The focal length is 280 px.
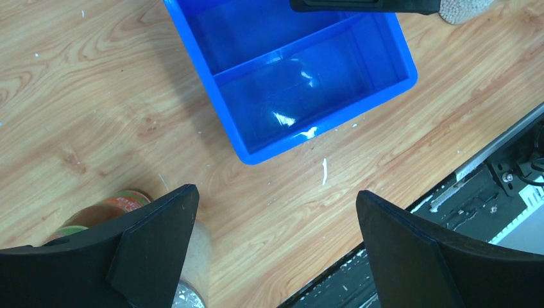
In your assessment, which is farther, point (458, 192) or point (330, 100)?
point (458, 192)

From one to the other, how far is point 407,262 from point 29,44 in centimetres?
39.0

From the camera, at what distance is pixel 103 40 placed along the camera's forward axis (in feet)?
0.98

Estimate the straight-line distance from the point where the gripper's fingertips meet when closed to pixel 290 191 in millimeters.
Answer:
202

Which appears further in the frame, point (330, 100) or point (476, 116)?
point (476, 116)

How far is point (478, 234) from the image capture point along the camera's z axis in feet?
1.32

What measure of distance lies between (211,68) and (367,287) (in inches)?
13.75

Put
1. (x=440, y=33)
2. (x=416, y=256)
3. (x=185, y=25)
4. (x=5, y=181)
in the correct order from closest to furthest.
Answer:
(x=416, y=256)
(x=185, y=25)
(x=5, y=181)
(x=440, y=33)

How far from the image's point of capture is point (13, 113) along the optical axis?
0.941 ft

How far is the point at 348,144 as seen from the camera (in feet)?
1.18

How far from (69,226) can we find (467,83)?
48.4cm

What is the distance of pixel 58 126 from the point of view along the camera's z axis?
0.29 metres

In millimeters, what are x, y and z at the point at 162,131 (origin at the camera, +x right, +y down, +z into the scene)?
(-131, -29, 316)

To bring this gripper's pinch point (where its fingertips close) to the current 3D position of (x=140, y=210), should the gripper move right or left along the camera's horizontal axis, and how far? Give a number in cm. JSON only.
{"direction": "left", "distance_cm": 5.1}

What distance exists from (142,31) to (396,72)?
0.28 meters

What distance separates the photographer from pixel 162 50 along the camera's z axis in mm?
311

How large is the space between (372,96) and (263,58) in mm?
123

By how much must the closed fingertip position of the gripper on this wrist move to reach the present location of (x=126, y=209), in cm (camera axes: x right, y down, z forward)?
(-13.1, 2.7, 9.1)

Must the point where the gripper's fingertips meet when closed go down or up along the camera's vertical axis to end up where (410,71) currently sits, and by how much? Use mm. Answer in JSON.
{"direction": "up", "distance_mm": 104}

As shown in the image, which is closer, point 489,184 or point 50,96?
point 50,96

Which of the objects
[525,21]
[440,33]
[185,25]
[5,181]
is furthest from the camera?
[525,21]

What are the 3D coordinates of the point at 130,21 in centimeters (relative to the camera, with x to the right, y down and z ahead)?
(-16.2, -15.0, 30.3)

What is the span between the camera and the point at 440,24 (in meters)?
0.38

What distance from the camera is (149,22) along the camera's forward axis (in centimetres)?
30.7

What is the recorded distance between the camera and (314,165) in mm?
353

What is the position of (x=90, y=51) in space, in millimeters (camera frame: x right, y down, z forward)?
(-203, -115, 297)

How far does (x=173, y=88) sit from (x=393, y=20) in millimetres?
244
